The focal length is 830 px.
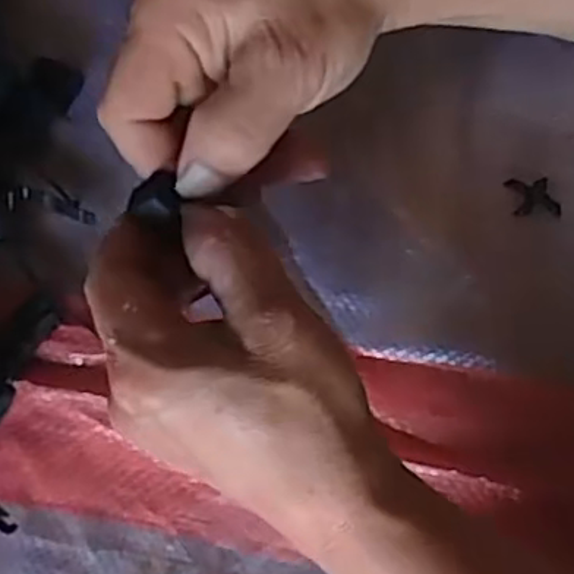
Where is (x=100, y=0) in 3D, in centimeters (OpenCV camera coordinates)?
(-8.9, -14.0, 42.8)

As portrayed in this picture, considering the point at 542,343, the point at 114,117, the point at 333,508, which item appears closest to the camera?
the point at 333,508

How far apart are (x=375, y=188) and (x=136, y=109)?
126mm

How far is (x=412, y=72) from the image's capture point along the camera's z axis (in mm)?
386

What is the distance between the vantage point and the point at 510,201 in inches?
14.35

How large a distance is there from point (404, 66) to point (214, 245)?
0.17 meters

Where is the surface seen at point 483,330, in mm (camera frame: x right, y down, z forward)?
(86, 19, 353)

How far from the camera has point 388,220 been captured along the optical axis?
36.7 centimetres

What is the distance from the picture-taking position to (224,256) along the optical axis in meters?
0.27

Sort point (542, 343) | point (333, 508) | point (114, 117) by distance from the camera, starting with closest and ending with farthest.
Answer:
point (333, 508)
point (114, 117)
point (542, 343)

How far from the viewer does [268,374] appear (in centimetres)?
25.5

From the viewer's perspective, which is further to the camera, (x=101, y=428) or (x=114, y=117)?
(x=101, y=428)

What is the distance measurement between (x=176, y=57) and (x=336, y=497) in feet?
0.50

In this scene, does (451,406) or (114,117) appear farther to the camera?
(451,406)

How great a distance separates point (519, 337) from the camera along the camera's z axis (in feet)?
1.15

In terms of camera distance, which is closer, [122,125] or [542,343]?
[122,125]

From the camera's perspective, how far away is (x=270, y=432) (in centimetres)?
25.3

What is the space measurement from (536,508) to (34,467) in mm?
218

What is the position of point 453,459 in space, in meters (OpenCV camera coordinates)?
(0.071, 0.073, 0.343)

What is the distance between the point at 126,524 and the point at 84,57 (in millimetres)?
220

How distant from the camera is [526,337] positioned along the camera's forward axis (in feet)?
1.15

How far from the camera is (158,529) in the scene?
1.182 ft

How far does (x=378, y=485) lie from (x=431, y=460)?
9.3 cm
